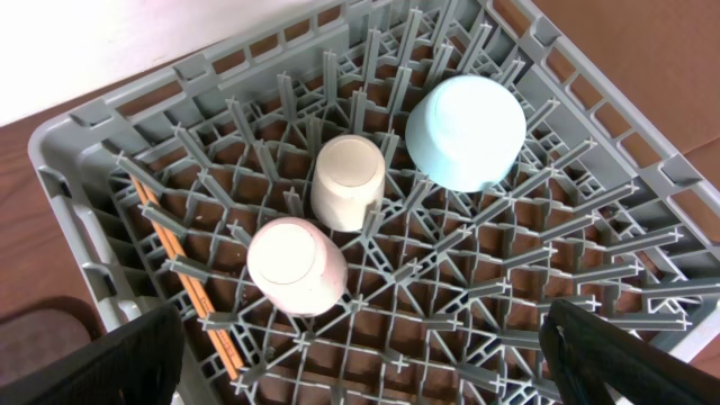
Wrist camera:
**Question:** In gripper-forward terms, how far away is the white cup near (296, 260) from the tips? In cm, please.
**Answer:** 14.0 cm

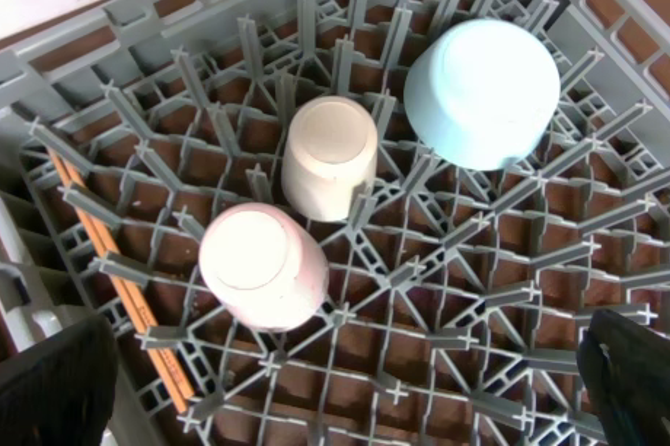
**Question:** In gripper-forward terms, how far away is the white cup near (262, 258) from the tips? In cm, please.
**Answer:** 14.0 cm

